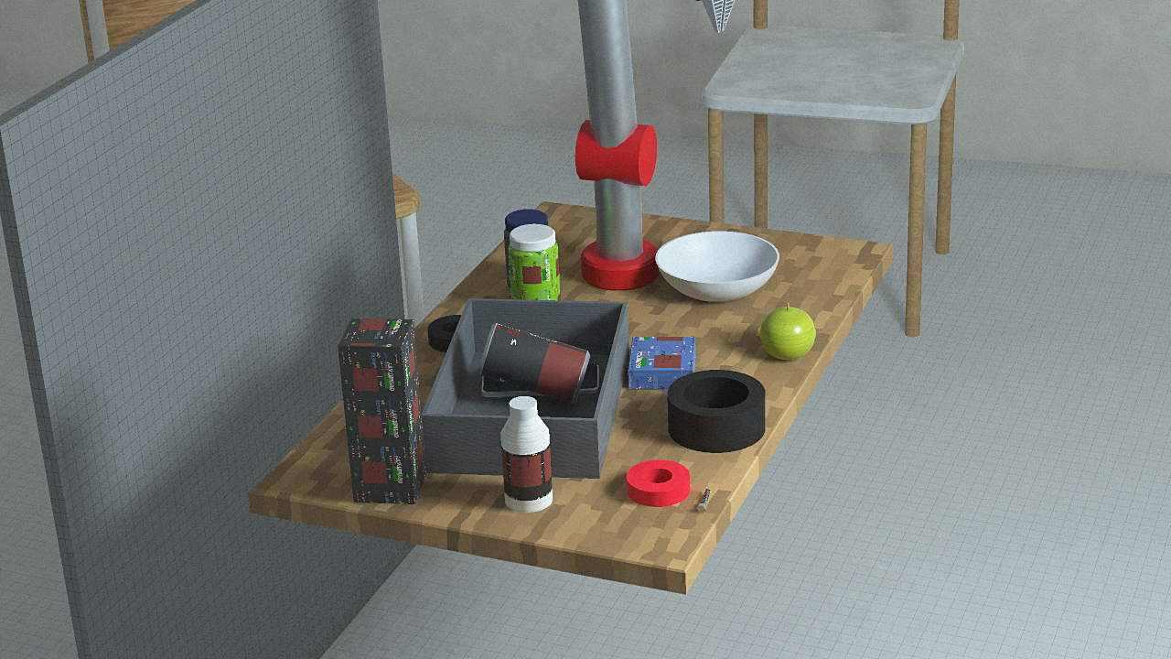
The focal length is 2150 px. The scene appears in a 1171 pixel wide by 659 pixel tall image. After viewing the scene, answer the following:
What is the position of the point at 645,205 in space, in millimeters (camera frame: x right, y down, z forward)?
(131, -270, 4688)

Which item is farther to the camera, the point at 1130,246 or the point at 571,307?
the point at 1130,246

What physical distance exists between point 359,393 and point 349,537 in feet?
3.160

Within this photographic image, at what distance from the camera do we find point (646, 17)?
4.930 meters

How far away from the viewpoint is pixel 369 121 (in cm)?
313.4

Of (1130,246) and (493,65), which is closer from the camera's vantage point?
(1130,246)

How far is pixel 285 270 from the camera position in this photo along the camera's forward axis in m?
2.959

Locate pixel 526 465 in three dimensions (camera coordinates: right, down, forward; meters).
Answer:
(-0.064, 0.148, 2.338)

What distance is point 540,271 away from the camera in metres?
2.757

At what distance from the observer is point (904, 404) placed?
3.849 m

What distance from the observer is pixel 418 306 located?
368.8cm

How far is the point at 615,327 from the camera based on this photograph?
8.752 ft

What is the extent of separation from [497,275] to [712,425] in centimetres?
56.4

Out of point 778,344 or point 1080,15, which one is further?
point 1080,15

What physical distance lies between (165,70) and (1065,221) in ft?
8.039

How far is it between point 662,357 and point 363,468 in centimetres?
43.6

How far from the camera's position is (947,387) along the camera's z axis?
12.787 ft
